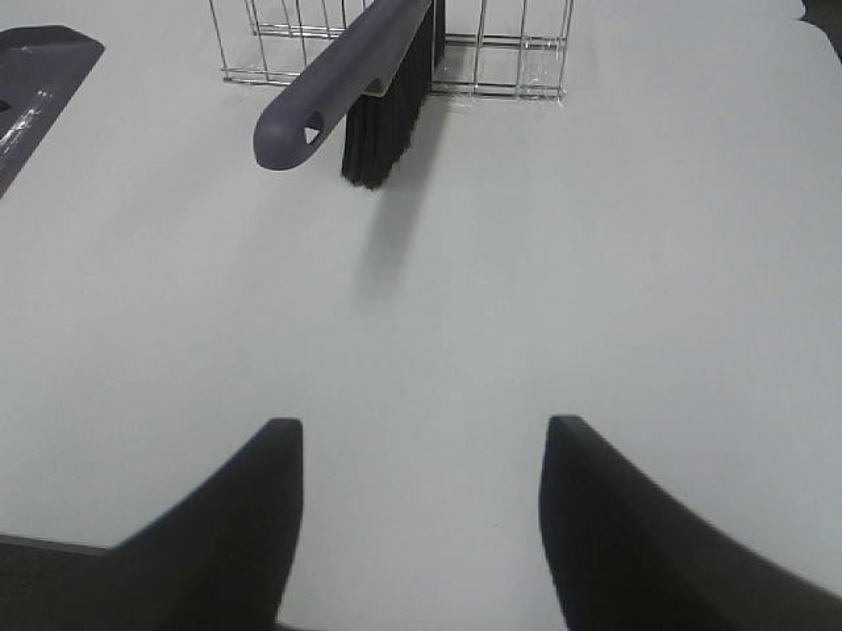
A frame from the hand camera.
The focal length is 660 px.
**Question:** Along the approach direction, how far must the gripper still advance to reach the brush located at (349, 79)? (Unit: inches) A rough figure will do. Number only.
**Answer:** 11

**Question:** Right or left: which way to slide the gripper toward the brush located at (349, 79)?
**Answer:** left

